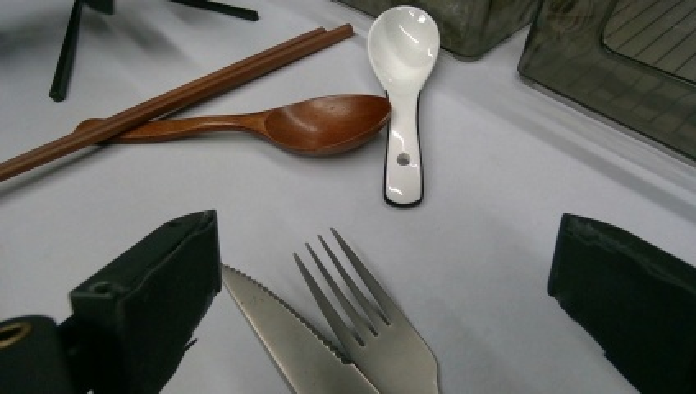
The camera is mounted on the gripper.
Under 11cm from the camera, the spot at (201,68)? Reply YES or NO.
NO
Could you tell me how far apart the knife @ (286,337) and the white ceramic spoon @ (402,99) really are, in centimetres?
12.6cm
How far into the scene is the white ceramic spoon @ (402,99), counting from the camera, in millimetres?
183mm
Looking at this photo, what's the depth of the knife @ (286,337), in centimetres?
12.6cm
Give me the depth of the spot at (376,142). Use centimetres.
18.2cm
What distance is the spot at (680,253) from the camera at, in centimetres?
13.1cm
